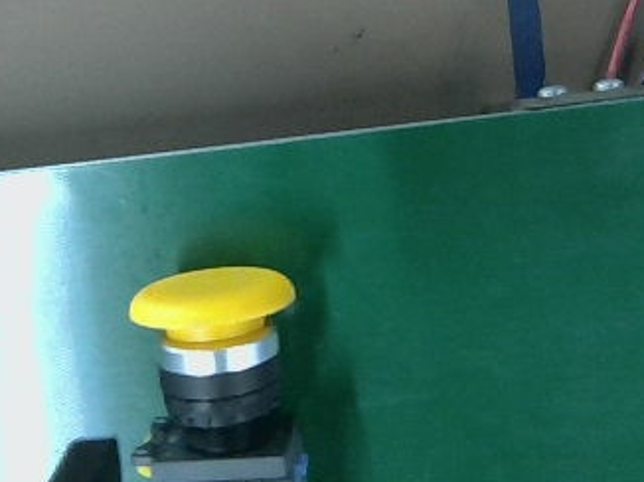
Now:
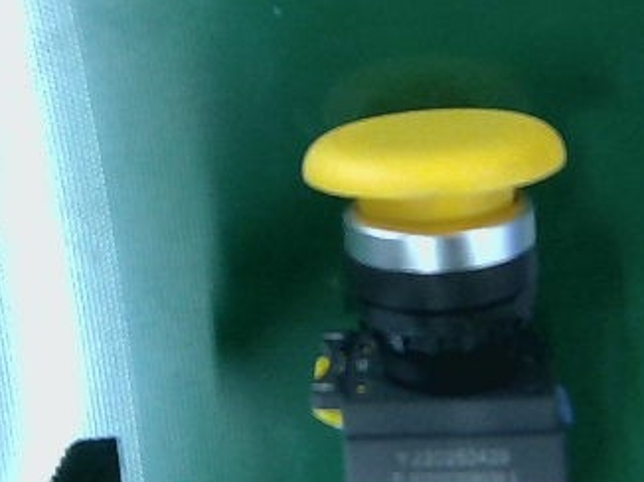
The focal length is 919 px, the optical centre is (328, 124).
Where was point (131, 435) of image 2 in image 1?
out of view
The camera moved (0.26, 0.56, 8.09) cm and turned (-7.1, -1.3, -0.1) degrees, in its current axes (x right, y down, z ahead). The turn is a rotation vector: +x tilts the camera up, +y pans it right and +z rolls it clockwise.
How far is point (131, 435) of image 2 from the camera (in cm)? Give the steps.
In image 1: out of view, so can't triangulate
Depth by eye ≈ 17.3 cm
